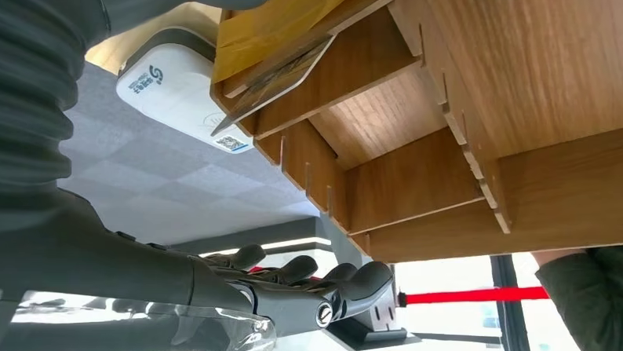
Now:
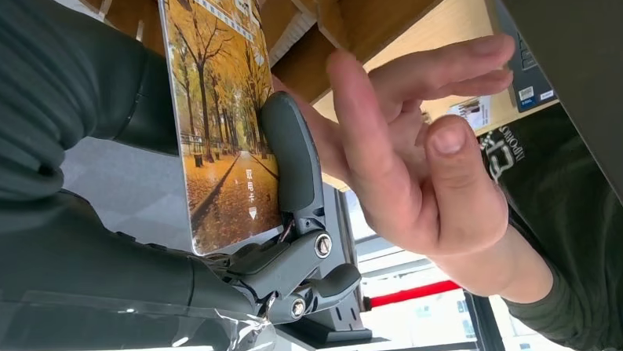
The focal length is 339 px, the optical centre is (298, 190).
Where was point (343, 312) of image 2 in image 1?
[381, 312]
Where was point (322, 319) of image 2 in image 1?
[360, 318]
